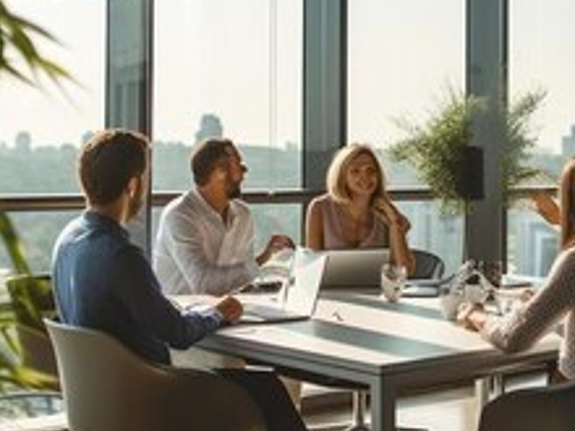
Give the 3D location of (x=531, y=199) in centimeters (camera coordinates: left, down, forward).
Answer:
(-84, -6, 474)

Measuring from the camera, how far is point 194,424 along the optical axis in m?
3.96

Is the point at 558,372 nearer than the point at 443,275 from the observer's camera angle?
Yes

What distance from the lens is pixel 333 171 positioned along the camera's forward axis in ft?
20.3

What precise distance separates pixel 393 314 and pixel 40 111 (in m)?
2.74

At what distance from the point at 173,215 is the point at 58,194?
2616 millimetres

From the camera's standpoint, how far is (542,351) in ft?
12.3

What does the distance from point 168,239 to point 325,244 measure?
85 cm

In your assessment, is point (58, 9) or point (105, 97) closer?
point (58, 9)

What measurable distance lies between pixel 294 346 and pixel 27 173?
174 cm

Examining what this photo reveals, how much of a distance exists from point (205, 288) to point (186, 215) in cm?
32

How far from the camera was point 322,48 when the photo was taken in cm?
717

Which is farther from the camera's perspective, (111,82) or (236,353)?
(236,353)

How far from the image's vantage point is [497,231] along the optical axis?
19.1ft

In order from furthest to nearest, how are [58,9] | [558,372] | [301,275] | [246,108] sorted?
[246,108] → [301,275] → [558,372] → [58,9]

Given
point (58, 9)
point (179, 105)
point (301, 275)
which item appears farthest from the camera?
point (179, 105)

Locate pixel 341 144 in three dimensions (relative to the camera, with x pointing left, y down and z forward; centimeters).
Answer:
(-28, -37, 726)

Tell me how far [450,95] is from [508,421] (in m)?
4.10

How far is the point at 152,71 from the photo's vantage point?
5.40 m

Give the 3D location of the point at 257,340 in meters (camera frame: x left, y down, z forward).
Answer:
(0.09, 0.37, 4.10)

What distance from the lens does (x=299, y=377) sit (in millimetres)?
4522

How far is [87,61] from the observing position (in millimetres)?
2235

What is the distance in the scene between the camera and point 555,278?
3622 millimetres
